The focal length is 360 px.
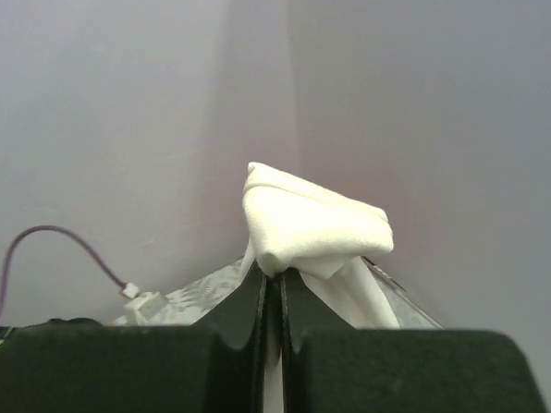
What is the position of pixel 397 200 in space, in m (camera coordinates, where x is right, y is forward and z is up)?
(0.258, 0.762, 0.013)

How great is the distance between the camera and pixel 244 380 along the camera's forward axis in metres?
0.051

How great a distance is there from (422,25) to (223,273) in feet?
2.375

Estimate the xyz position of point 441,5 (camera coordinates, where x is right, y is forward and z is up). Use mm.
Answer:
(242, 530, 294)

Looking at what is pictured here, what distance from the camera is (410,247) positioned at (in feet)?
2.556

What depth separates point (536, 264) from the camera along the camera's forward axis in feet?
1.792

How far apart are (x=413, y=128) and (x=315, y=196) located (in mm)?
584

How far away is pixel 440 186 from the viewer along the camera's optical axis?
653 millimetres

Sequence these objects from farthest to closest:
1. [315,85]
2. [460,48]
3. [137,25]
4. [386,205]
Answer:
[315,85] → [386,205] → [137,25] → [460,48]

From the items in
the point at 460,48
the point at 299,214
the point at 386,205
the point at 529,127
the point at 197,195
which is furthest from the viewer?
the point at 197,195

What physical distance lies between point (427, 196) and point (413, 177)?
0.044 m

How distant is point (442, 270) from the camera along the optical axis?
723 millimetres

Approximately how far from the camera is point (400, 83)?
647 millimetres

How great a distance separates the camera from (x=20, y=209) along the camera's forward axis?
699 millimetres

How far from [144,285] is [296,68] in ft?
2.200

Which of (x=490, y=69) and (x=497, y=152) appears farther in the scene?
(x=497, y=152)

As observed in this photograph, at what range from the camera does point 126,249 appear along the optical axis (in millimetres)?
866

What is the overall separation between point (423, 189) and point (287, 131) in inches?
16.65

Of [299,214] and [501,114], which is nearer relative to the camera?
[299,214]

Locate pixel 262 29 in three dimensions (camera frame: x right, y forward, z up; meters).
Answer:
(-0.030, 0.820, 0.398)

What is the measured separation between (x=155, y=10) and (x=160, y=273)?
60.7cm

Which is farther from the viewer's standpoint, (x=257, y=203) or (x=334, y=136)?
(x=334, y=136)

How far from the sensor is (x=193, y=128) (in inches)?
32.79
